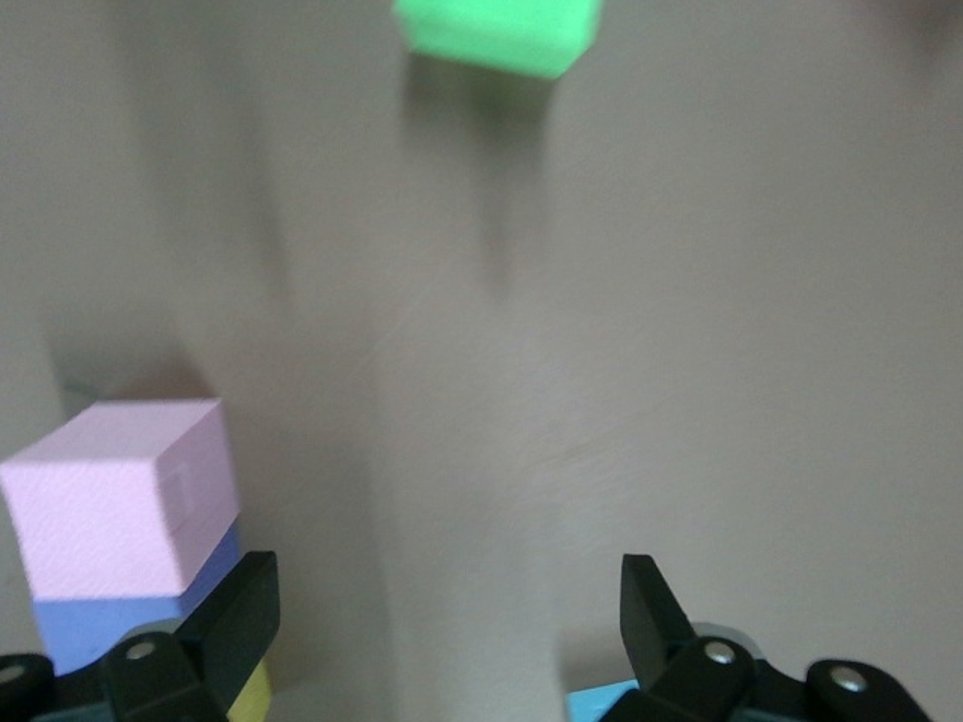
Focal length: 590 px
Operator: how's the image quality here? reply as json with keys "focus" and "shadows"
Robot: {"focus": "a bit soft", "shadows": "soft and blurry"}
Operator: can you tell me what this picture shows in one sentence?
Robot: a view down past two black gripper fingers at a plain grey surface with a few colored blocks on it, including a lavender one stacked on a blue one at the left and a bright green one at the top edge.
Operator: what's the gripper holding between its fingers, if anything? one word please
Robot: nothing
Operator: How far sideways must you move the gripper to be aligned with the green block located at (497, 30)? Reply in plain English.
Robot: Roughly 1.4 centimeters to the right for the green block located at (497, 30).
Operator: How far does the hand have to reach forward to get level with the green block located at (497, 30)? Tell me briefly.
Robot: 2.9 centimeters forward.
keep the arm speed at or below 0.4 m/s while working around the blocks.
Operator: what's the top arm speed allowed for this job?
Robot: 0.4 m/s
